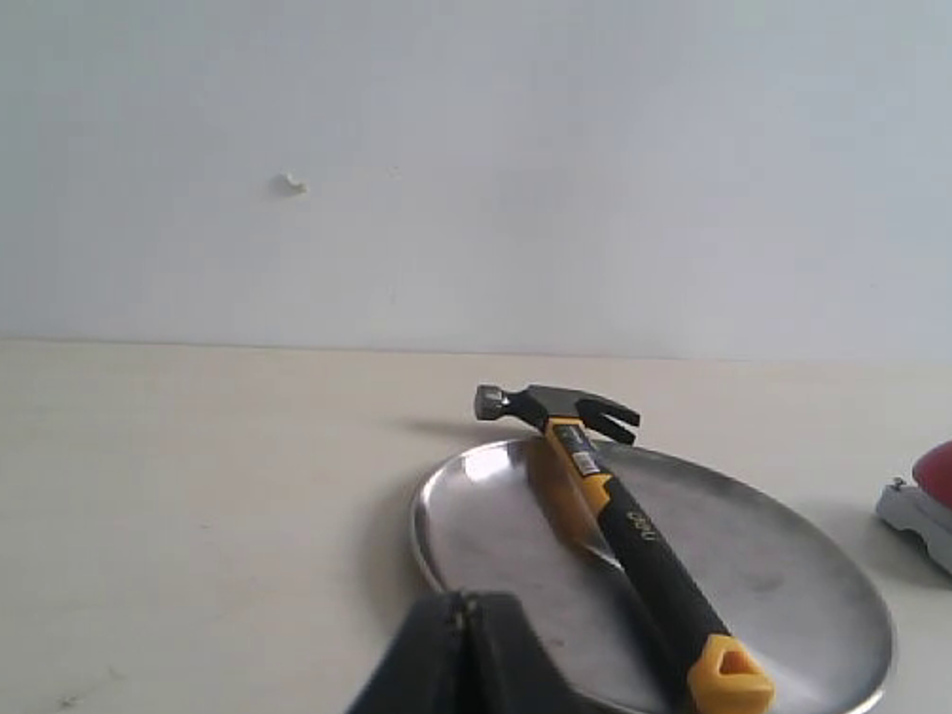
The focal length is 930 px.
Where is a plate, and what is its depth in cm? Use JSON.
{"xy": [778, 582], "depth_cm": 52.5}
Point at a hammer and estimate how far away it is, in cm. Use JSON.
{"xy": [729, 686], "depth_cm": 39.3}
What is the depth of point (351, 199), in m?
0.66
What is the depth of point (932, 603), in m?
0.55
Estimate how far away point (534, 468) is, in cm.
59.2
